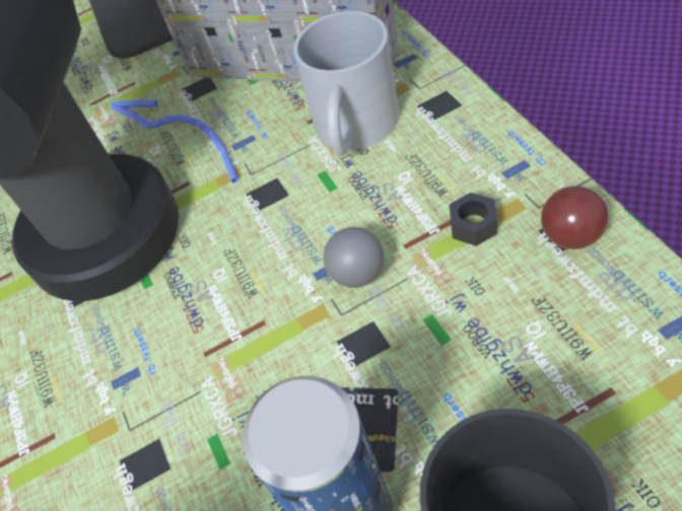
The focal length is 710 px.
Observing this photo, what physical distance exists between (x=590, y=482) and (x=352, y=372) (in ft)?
0.548

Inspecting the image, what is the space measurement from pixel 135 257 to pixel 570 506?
0.337 metres

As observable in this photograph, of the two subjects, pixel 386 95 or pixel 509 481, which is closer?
pixel 509 481

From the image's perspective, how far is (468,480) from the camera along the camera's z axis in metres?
0.414

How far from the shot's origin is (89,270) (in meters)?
0.517

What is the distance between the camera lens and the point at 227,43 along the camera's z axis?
636 millimetres

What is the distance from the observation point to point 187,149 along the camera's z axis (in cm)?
62.6

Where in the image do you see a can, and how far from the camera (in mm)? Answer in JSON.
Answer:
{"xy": [313, 448], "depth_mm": 303}

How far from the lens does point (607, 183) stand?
167.5 centimetres

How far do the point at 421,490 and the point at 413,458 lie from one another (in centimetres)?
9.1

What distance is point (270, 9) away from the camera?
592 millimetres

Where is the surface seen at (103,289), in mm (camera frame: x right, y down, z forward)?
(-180, 26, 531)

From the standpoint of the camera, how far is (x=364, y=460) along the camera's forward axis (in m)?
0.323

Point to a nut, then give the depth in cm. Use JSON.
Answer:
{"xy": [473, 208], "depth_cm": 52.2}

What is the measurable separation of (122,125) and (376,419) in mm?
386

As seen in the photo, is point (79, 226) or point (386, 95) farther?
point (386, 95)

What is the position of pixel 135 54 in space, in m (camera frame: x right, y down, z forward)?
(-0.210, -0.206, 0.719)

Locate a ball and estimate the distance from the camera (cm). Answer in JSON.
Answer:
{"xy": [574, 217], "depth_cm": 46.5}

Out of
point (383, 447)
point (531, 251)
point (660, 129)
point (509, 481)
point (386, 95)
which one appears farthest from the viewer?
point (660, 129)

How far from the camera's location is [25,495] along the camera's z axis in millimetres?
459
